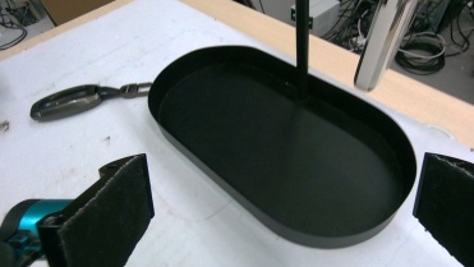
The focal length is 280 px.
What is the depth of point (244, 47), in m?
0.34
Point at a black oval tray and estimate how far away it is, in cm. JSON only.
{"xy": [378, 226], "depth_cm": 20.3}
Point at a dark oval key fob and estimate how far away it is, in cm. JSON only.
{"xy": [68, 101], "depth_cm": 34.1}
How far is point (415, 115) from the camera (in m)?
0.32
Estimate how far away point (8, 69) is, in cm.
43.5
